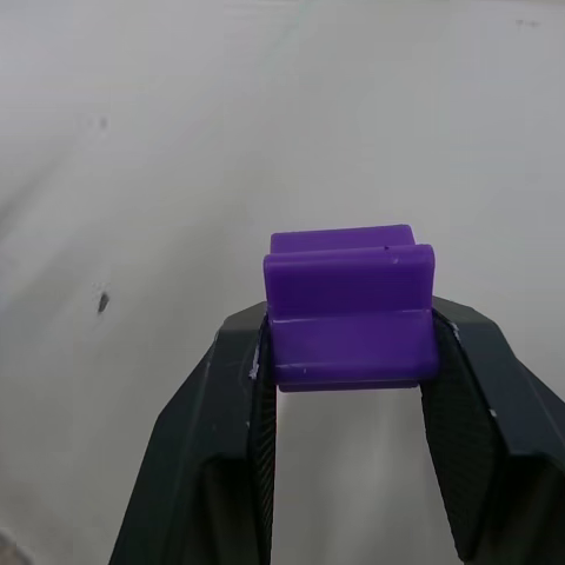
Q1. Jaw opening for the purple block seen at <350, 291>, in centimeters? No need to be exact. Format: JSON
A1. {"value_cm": 3}

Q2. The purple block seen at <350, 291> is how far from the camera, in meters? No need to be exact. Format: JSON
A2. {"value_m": 0.08}

